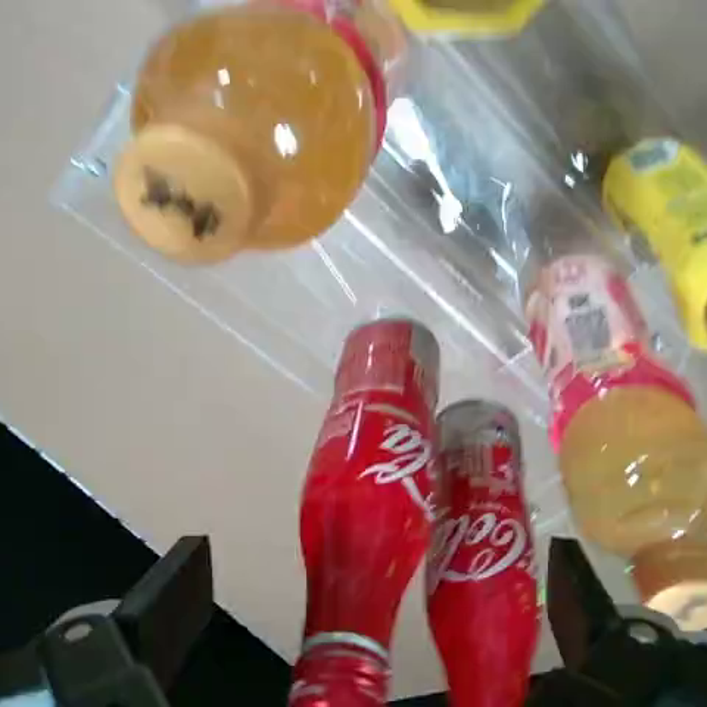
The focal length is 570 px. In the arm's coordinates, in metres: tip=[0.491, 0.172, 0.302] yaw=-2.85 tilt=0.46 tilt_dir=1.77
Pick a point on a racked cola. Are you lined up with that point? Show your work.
Racked cola: at (370, 516)
Where the gripper would land: (428, 194)
Error right in the picture ≈ -0.009 m
Error up in the picture ≈ -0.027 m
Picture right, in the arm's axes = (cos(yaw), sin(yaw)) = (cos(-2.85), sin(-2.85)) = (-0.958, -0.287)
Picture up, in the arm's axes = (-sin(yaw), cos(yaw)) = (0.287, -0.958)
Move = error right * picture right + error up * picture up = -0.009 * (-0.958, -0.287) + (-0.027) * (0.287, -0.958) = (0.001, 0.028) m
Goal = tip + move = (0.491, 0.172) + (0.001, 0.028) = (0.492, 0.200) m
Length of the move = sqrt(0.001^2 + 0.028^2) = 0.028 m
Lined up (within 0.02 m)? 0.028 >= 0.02, so no
